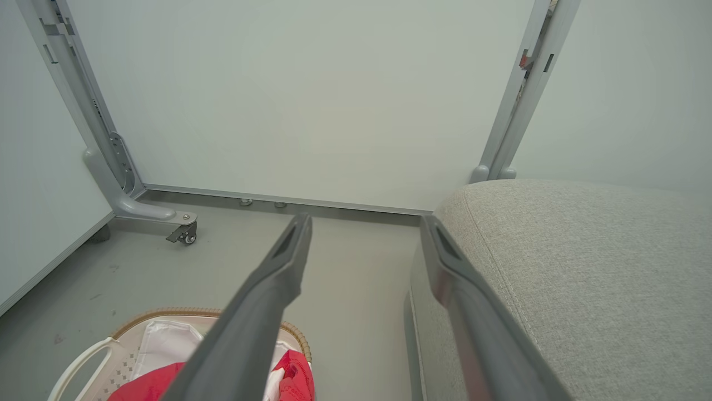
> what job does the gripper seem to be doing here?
probably handling laundry in a basket
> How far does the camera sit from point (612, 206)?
0.338 m
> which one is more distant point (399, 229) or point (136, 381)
point (399, 229)
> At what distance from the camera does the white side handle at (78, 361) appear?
0.325 m
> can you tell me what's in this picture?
a gripper's two grey fingers reach over a basket with red and white cloth in it, next to a light grey upholstered piece of furniture, with white panels on wheeled frames behind.
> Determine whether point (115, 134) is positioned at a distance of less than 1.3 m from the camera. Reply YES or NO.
YES
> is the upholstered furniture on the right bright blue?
no, it's light grey
